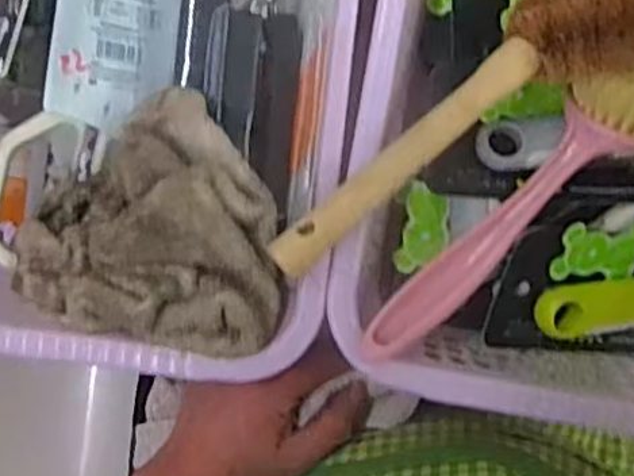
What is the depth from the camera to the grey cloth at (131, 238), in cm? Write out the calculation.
Opposite edges: (16, 231), (277, 231)
Real span across the view ≈ 13.0 cm
Apparent span = 277 - 16 = 261 px
Focal length ≈ 820 px
Depth = focal length × real span / apparent span = 820 × 13.0 / 261 = 40.8 cm
